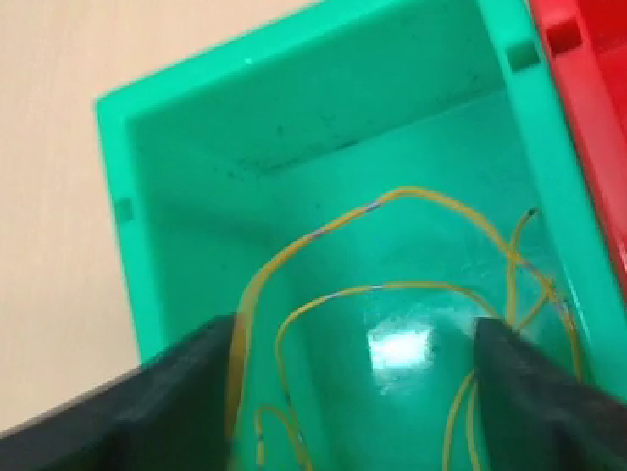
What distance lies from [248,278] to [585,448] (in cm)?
15.6

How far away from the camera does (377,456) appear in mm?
221

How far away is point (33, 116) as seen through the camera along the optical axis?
31.7cm

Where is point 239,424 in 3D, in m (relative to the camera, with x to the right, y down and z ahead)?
(-0.020, 0.053, 0.186)

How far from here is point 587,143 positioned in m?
0.134

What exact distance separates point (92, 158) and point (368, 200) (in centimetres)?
13.2

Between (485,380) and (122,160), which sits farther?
(122,160)

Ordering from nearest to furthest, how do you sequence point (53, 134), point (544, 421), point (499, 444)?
1. point (544, 421)
2. point (499, 444)
3. point (53, 134)

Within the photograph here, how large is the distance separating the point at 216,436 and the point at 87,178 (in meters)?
0.200

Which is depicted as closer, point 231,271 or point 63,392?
point 231,271

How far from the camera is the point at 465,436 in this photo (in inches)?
8.27

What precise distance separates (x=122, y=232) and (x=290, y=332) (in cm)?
7.1

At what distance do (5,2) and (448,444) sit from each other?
0.290 metres

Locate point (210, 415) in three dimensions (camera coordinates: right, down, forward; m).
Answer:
(-0.018, 0.032, 0.120)

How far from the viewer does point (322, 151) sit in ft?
0.781

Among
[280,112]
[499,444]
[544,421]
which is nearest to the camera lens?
[544,421]

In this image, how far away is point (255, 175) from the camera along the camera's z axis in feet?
0.802

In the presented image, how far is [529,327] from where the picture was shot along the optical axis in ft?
0.673

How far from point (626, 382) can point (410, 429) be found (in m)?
0.104

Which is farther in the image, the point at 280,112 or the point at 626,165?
the point at 280,112

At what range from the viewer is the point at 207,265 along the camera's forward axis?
0.656 ft

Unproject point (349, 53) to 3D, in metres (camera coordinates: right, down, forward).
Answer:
(0.010, -0.048, 0.175)

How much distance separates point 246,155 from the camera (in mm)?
227
